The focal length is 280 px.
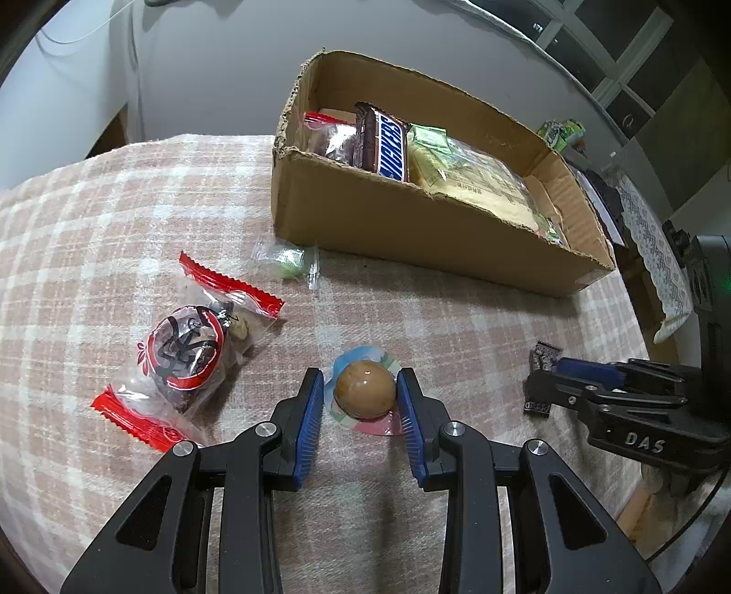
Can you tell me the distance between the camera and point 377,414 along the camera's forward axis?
0.121m

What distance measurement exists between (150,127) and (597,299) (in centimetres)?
89.4

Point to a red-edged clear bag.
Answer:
(192,352)

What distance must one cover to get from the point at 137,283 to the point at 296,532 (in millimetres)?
146

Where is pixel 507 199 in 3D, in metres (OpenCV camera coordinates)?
(0.099, -0.070, 0.161)

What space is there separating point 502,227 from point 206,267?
0.151 m

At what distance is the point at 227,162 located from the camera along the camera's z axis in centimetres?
16.3

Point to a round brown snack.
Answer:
[364, 389]

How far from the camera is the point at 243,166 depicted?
0.543 feet

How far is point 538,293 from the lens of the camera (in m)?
0.199

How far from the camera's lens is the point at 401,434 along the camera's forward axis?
12.8 centimetres

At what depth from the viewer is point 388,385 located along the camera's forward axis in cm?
12.0

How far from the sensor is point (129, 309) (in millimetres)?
109

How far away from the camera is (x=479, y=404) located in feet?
0.482

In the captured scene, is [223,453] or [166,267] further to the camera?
[166,267]

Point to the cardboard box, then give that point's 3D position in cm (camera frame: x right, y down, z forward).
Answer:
(411,229), at (2.5, -3.6, 13.1)

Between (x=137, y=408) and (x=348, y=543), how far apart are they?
111 millimetres

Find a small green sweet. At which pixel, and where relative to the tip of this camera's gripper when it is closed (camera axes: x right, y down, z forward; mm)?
(288, 265), offset (-35, -54, 6)

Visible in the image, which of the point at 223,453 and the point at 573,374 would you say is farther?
the point at 573,374

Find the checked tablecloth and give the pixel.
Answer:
(92, 220)

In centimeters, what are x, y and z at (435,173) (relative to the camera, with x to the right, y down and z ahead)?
(4.4, -7.5, 14.7)

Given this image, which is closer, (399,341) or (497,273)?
(399,341)
